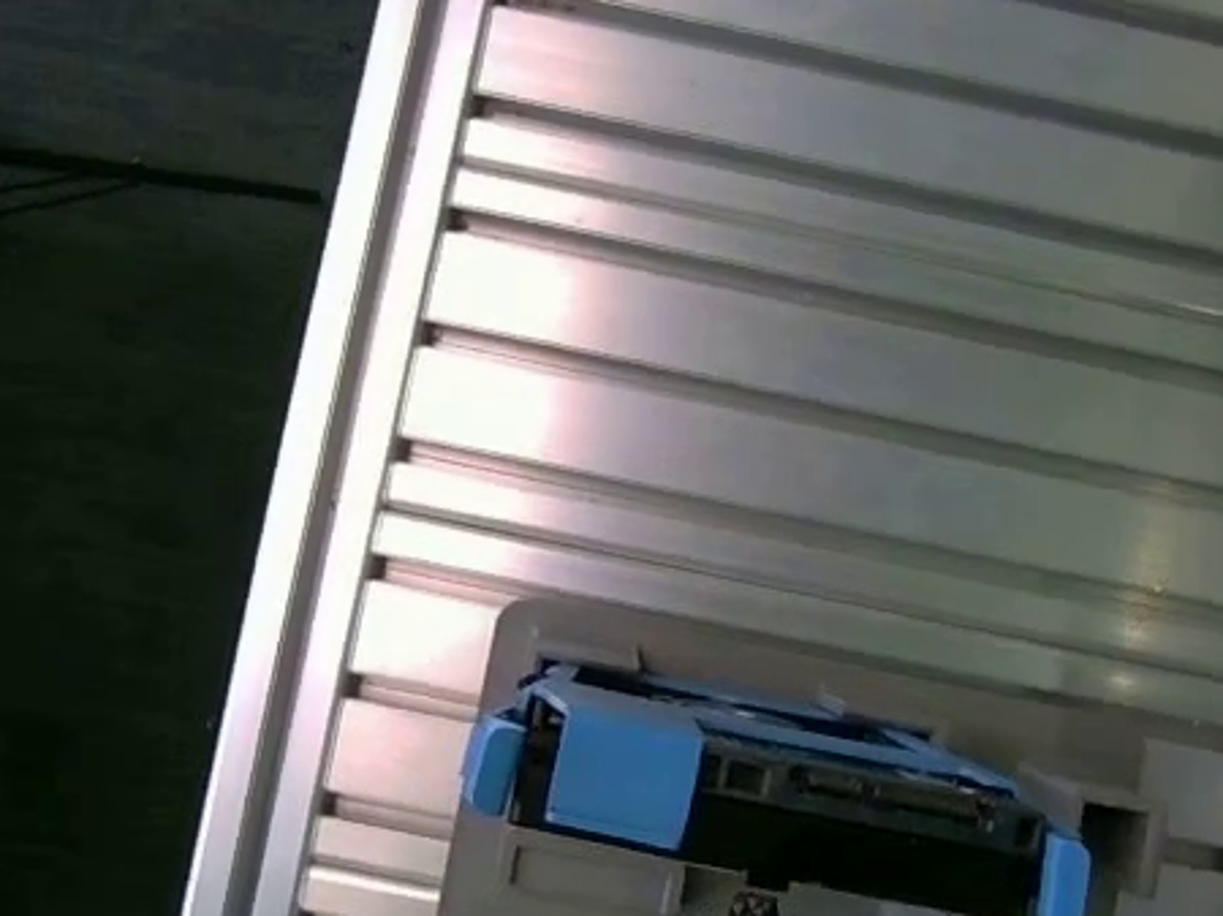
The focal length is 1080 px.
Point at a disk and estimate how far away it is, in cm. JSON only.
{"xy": [786, 792], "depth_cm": 20.2}
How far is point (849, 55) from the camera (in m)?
0.361
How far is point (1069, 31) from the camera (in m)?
0.362
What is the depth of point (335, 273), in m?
0.357
